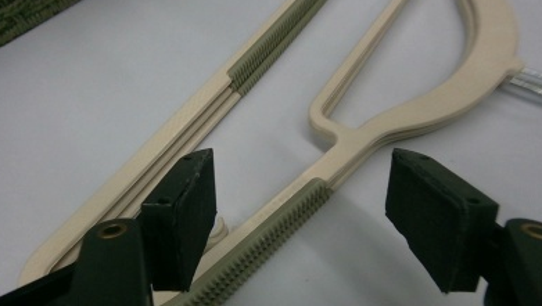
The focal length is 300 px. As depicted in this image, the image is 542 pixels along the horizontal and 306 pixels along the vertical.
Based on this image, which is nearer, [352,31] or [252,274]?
[252,274]

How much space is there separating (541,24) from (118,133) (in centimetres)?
25.0

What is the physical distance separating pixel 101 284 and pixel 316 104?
0.426ft

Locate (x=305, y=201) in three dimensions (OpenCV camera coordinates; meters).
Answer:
(0.015, 0.021, 0.133)

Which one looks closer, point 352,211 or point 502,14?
point 352,211

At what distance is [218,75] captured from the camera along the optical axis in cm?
18.3

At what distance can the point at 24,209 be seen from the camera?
0.159 meters

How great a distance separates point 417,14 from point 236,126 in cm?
13.4

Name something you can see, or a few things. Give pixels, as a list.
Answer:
- hangers (427, 101)

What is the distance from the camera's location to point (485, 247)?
67 millimetres

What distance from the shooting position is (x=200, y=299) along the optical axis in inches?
4.75

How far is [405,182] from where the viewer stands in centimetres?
8.7

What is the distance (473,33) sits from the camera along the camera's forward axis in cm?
16.6

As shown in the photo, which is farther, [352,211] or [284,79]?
[284,79]

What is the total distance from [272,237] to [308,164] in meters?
0.040

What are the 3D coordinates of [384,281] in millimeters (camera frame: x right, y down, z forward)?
(45, 51, 119)

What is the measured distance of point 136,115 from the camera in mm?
179

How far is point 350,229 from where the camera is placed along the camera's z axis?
13.0 centimetres
